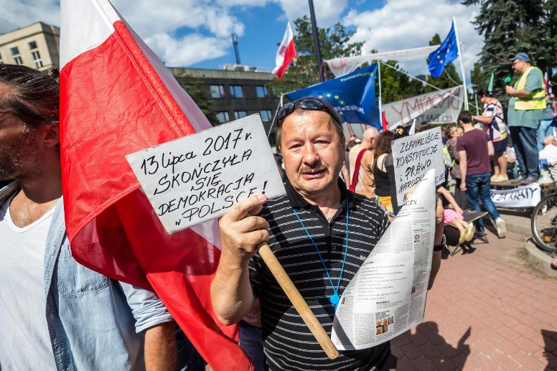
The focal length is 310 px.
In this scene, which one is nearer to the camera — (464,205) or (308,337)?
(308,337)

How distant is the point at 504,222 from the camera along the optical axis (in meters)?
5.31

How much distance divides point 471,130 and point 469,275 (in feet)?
8.20

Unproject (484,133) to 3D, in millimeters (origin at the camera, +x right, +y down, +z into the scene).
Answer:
(3489, -885, 5191)

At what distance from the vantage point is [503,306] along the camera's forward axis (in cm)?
333

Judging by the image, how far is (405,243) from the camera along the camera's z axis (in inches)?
48.4

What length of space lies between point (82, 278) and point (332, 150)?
1239 mm

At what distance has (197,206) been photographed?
1091 millimetres

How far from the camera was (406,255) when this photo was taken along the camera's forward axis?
1.22 metres

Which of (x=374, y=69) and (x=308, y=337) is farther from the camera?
(x=374, y=69)

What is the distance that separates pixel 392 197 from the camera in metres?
1.77

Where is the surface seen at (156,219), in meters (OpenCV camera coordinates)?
(-0.52, 0.15, 1.35)

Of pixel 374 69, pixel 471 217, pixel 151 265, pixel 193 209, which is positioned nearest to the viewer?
pixel 193 209

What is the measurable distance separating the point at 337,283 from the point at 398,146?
2.33 ft

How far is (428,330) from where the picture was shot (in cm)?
318

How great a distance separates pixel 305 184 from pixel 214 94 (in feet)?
152

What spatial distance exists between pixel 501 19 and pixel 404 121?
19077 millimetres

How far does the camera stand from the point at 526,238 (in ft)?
16.5

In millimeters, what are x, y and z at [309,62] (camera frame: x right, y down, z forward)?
(2150, -8597, 21854)

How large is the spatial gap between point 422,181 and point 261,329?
1110mm

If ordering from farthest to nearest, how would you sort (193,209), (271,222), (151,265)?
(271,222)
(151,265)
(193,209)

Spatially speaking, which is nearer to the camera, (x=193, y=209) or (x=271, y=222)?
(x=193, y=209)

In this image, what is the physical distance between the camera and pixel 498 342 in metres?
2.82
